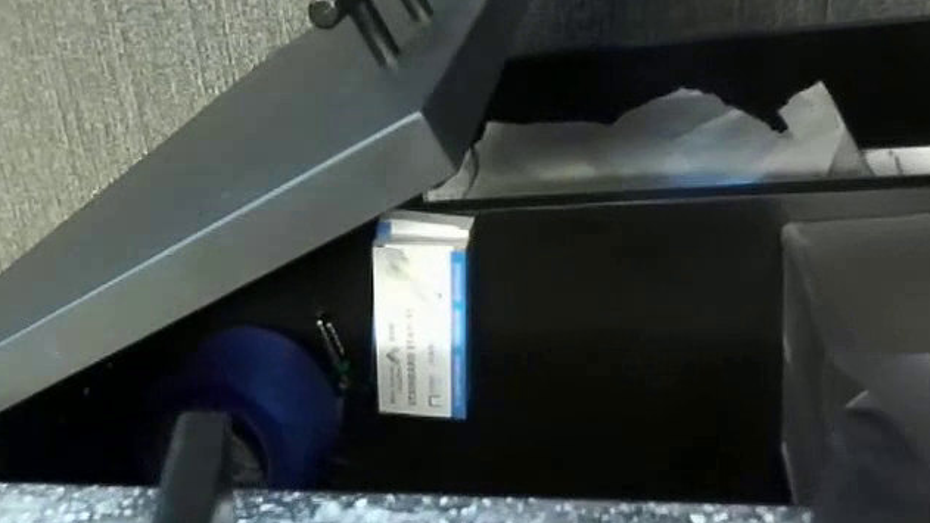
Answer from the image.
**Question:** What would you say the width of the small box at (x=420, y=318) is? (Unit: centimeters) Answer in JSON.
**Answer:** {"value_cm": 5.6}

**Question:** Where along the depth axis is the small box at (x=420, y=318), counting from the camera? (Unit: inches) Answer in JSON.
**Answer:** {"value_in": 25.4}

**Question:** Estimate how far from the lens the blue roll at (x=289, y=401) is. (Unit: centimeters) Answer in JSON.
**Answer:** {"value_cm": 66.3}

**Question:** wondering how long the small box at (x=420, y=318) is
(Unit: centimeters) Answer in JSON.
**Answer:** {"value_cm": 12.9}

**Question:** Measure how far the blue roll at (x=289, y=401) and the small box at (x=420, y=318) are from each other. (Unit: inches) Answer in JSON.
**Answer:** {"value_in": 3.8}

